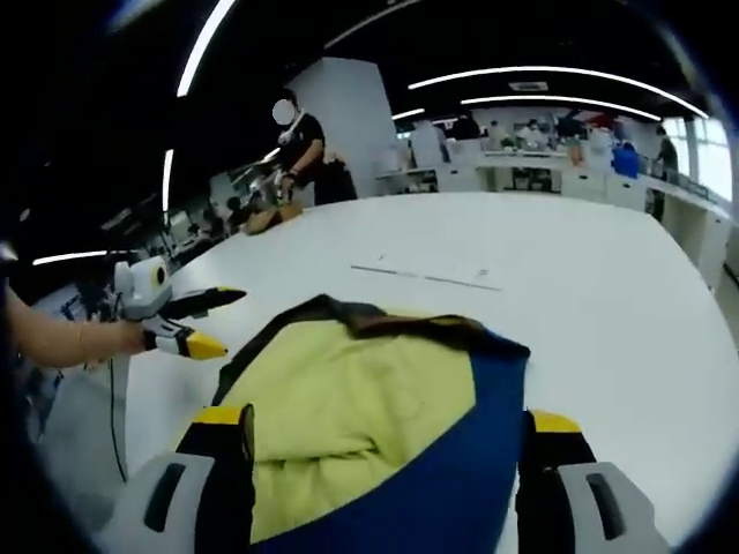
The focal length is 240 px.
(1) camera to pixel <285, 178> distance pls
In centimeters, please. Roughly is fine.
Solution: 129
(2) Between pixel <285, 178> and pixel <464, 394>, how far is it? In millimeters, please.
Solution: 1517
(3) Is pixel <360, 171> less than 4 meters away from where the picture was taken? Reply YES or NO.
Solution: YES.
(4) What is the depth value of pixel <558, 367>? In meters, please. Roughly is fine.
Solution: 0.17
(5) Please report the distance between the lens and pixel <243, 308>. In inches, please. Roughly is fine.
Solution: 17
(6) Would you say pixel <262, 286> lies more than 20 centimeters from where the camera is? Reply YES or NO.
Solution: YES.
